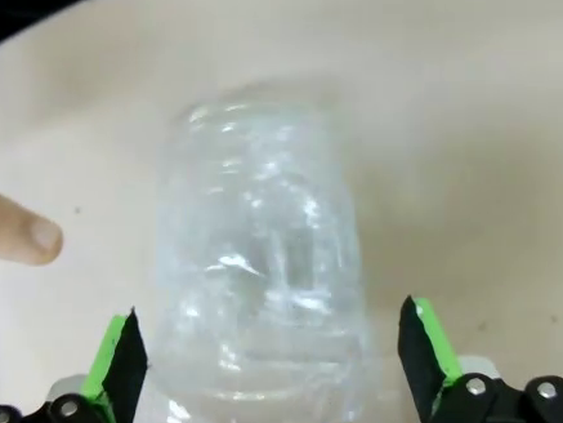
depth reading for point (476, 209) (m) ... 0.176
depth reading for point (401, 271) (m) ... 0.188
depth reading for point (509, 334) (m) ... 0.183
depth reading for point (402, 203) (m) ... 0.182
depth reading for point (357, 203) (m) ... 0.186
